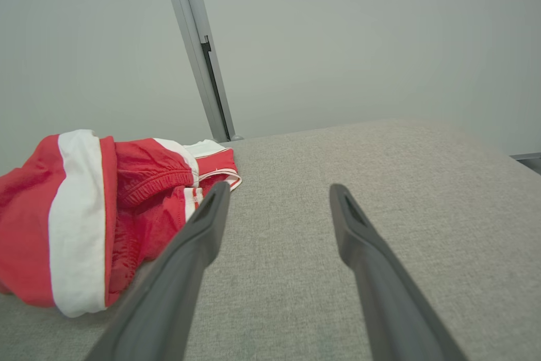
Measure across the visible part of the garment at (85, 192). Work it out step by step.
Real size ≈ 13.0 cm
Endpoints: (43, 140), (142, 261)
Apparent size = √((142 − 43)² + (261 − 140)²) = 156 px
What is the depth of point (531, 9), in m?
0.535
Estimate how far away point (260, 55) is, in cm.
59.4
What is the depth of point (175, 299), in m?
0.061
